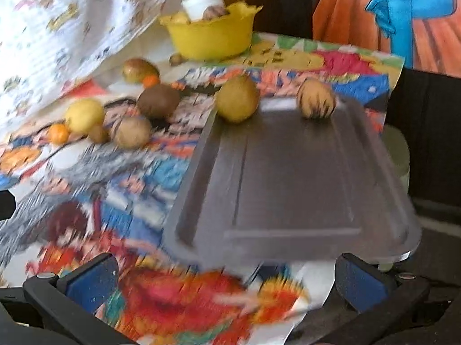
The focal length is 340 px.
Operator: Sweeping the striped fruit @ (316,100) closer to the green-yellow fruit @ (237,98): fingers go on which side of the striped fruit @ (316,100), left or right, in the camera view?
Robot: right
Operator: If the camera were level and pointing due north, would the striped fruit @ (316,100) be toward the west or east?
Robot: east
